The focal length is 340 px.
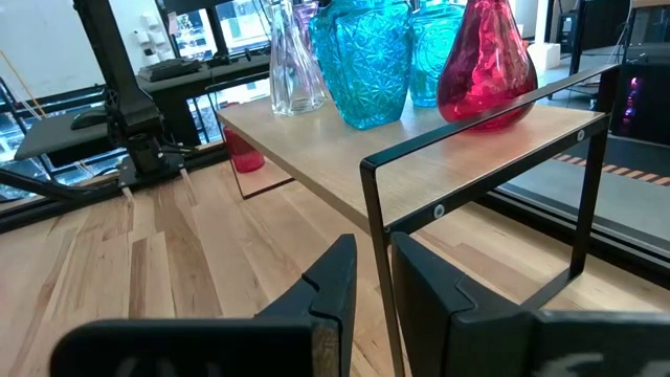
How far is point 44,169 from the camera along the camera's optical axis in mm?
912

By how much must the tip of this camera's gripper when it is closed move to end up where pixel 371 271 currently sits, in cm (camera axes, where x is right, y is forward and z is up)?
(2.0, 24.3, -6.7)

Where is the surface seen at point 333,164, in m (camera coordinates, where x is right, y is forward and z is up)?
(-0.006, 0.242, 0.017)

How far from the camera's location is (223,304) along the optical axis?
1.136 feet

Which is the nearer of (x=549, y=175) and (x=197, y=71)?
(x=197, y=71)

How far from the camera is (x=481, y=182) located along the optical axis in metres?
0.190

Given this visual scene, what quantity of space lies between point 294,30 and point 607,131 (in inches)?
11.74

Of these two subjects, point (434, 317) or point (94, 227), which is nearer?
point (434, 317)

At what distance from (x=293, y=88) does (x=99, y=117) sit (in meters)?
0.935

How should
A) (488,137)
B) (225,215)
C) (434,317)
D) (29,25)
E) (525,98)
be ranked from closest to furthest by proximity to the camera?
1. (434,317)
2. (525,98)
3. (488,137)
4. (225,215)
5. (29,25)

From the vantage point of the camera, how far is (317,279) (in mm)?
72

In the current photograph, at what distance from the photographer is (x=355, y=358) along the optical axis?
267mm

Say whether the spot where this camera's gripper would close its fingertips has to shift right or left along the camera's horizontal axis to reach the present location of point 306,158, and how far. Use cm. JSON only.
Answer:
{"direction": "left", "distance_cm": 3.8}

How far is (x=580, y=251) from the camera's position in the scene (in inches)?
11.28

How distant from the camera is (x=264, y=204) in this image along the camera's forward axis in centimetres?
52.4

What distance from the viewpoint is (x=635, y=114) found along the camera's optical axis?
7.217 feet

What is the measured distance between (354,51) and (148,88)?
3.065 feet

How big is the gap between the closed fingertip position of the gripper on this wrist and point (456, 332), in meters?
0.053

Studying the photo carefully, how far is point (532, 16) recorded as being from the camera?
13.634 ft

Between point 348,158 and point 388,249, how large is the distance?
0.096 metres

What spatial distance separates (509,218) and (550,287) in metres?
0.112

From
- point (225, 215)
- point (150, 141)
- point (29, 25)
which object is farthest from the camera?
point (29, 25)

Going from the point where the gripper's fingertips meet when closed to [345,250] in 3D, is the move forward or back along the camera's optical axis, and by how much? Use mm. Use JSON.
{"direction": "back", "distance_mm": 21}

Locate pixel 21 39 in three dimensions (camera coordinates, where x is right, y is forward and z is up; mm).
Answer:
(-2299, 2418, 1071)

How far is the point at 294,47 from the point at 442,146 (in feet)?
0.713

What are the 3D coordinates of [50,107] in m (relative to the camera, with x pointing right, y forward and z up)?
(-2.279, 2.628, 0.636)

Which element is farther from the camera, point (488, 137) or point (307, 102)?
point (307, 102)
